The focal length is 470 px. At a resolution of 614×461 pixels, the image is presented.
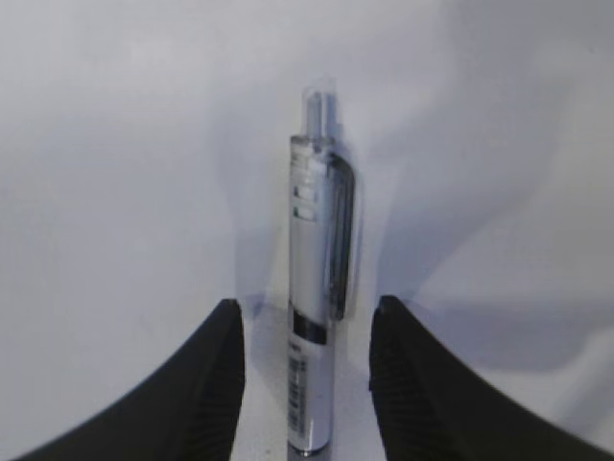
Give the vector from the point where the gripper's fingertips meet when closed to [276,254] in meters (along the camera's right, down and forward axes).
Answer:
(-0.007, -0.014, 0.004)

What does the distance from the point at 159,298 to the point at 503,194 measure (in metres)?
0.095

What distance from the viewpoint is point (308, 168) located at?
110 millimetres

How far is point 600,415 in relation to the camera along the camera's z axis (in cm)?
13.0

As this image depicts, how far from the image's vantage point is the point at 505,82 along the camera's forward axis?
0.362 ft

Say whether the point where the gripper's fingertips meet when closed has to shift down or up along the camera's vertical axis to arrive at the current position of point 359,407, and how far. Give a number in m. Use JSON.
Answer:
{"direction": "down", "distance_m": 0.030}

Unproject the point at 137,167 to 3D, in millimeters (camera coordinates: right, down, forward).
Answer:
(-44, -11, 122)

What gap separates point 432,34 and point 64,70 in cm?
8.9

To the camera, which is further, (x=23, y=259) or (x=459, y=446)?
(x=23, y=259)

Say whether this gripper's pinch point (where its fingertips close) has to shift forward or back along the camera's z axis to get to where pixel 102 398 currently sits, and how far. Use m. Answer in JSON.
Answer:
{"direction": "forward", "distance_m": 0.019}

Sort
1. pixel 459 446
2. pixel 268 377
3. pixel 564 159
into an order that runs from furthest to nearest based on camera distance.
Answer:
pixel 268 377 > pixel 564 159 > pixel 459 446

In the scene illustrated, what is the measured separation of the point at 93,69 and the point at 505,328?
12.4cm

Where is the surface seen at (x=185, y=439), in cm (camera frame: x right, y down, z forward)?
(-1.7, 3.1, 6.5)

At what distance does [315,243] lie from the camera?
114mm

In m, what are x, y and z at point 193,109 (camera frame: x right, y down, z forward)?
(-0.029, -0.025, 0.117)

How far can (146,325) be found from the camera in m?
0.133

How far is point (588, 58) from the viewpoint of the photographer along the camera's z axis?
10.8cm

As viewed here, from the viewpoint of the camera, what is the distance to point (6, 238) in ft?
0.425

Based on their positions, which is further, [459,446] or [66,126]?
[66,126]

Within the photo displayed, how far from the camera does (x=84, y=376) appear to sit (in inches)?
5.46

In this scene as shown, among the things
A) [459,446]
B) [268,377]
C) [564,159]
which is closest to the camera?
[459,446]

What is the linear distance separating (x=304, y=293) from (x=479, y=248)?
0.046m

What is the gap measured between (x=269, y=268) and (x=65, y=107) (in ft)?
0.215

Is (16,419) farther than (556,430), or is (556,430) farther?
(16,419)

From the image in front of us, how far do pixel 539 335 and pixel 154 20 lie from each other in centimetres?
12.6

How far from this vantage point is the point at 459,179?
0.117 metres

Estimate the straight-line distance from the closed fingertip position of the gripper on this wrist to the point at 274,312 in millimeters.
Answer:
12
